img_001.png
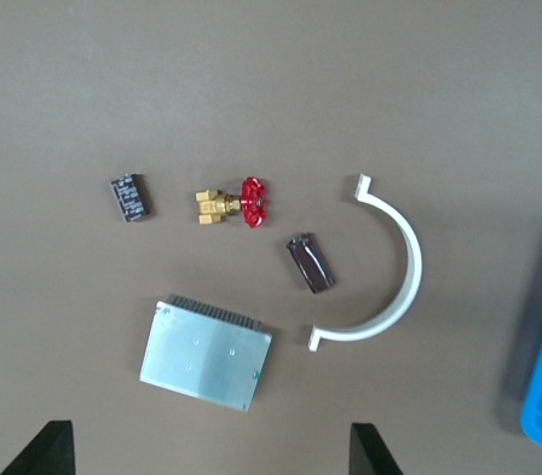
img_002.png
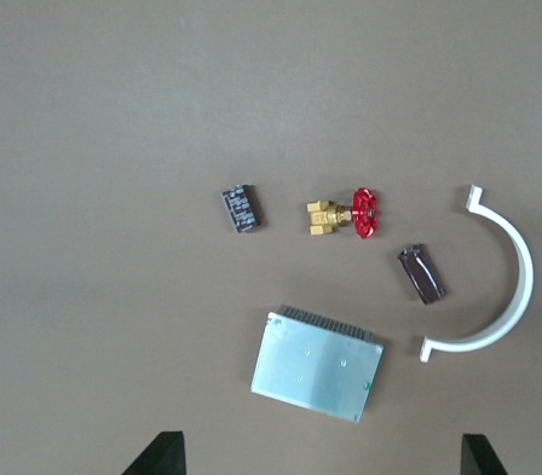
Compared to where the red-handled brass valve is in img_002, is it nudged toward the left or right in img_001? Left.
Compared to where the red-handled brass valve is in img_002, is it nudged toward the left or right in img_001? Left.
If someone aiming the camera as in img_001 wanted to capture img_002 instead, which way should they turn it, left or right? Left.
